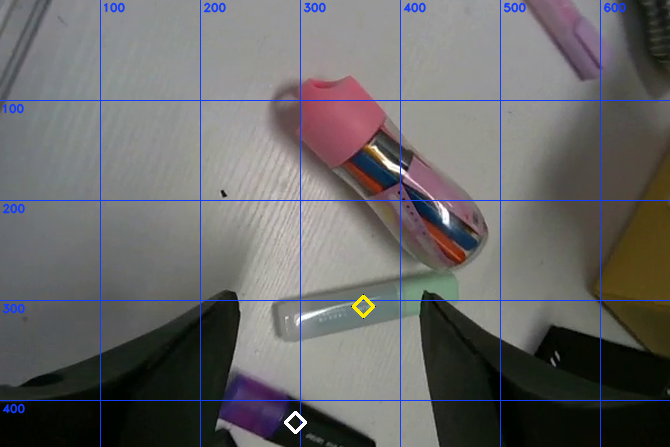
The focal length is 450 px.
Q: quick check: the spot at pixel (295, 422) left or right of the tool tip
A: left
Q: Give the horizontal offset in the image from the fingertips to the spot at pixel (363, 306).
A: 0.016m to the right
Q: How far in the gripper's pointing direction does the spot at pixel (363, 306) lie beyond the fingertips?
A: 0.061m
